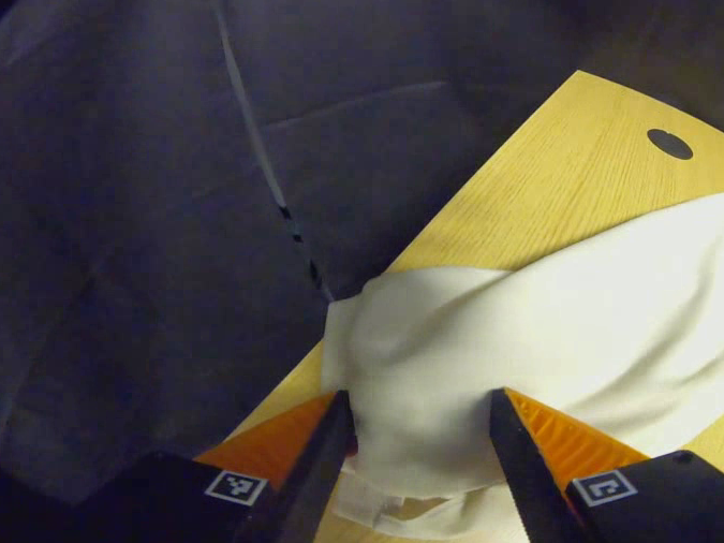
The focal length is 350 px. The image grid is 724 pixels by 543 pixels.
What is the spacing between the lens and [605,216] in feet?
0.623

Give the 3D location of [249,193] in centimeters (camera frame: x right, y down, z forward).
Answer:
(-14.2, -10.6, 39.9)

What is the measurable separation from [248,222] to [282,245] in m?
0.070

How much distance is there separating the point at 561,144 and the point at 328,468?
301 mm

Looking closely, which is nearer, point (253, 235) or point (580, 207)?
point (580, 207)

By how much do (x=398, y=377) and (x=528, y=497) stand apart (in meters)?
0.085

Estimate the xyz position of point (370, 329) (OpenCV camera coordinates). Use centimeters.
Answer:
(0.4, 3.4, 17.5)

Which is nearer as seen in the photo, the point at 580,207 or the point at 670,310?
the point at 670,310

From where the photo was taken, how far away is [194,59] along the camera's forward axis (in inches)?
9.92

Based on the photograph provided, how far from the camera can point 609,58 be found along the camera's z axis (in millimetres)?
245

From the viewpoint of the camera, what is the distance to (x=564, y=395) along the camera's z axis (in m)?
0.132

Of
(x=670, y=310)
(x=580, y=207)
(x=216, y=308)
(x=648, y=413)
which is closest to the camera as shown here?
(x=648, y=413)

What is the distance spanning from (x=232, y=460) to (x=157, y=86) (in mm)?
358

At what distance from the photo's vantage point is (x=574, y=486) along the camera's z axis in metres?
0.058

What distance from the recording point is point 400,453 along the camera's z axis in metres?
0.137

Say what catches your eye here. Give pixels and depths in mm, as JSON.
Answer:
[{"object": "wooden table", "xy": [552, 172], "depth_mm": 221}]

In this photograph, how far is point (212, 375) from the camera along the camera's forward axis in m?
0.541

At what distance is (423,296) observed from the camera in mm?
178
